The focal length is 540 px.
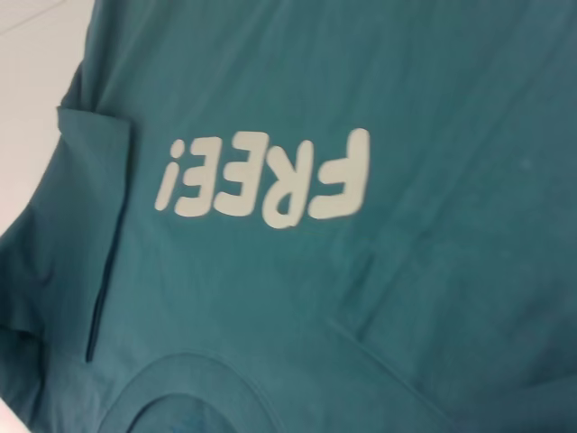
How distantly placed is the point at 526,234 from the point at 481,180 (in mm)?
31

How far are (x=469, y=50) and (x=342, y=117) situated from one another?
2.90 inches

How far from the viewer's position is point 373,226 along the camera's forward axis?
0.272 meters

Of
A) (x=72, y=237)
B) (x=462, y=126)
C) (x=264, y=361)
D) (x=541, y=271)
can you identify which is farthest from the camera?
(x=72, y=237)

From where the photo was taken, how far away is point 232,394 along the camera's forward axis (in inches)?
12.13

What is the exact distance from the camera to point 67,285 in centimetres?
44.7

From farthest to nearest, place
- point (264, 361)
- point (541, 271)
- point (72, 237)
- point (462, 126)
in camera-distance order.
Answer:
point (72, 237) → point (264, 361) → point (462, 126) → point (541, 271)

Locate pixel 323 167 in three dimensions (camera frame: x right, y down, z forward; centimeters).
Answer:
(1.6, -2.8, 30.3)

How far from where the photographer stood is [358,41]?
1.010 ft

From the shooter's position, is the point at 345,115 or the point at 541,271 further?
the point at 345,115

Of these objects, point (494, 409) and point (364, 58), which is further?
point (364, 58)

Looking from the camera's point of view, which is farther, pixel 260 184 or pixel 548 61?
pixel 260 184

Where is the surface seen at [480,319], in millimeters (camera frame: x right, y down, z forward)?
(77, 42, 228)

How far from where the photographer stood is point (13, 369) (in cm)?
44.9

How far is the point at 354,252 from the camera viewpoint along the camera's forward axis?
27.6 cm

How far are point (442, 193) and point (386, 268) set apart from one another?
0.044 metres

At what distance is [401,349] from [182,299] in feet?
0.529

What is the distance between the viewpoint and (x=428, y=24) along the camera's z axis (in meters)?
0.280

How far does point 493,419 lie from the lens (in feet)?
0.711

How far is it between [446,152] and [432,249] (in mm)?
46

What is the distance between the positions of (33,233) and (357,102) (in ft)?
1.099

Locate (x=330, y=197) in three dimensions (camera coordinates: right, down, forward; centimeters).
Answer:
(2.0, -1.1, 29.5)

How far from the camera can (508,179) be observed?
0.768 ft
